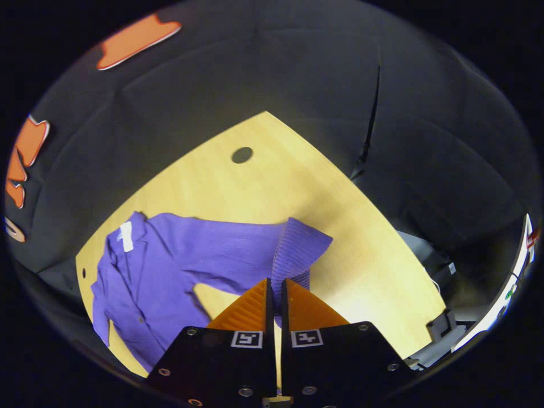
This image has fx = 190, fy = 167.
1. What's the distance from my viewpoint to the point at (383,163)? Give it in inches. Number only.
28
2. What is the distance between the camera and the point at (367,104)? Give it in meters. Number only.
0.48
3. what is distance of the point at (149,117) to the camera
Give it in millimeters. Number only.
283
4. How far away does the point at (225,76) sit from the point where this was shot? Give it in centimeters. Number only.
29
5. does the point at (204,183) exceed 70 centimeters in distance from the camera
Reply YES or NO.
NO
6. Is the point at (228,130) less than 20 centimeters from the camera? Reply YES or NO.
NO
